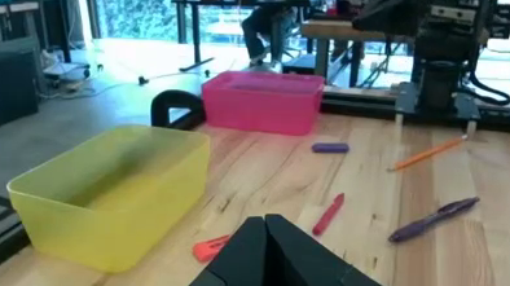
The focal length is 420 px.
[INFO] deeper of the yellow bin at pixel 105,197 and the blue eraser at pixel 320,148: blue eraser
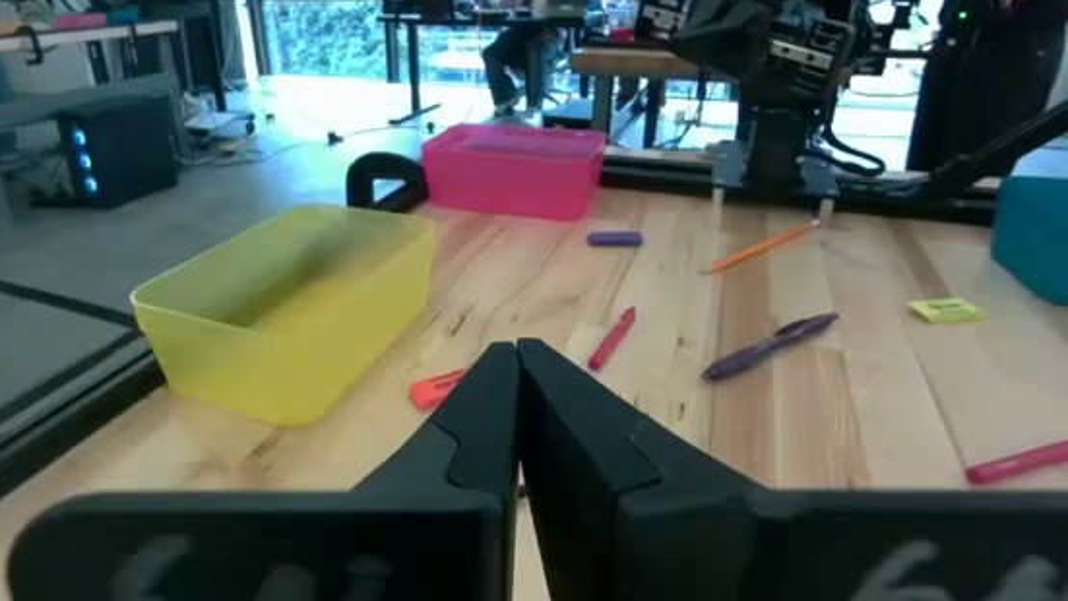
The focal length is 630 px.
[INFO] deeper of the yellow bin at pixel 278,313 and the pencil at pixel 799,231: pencil
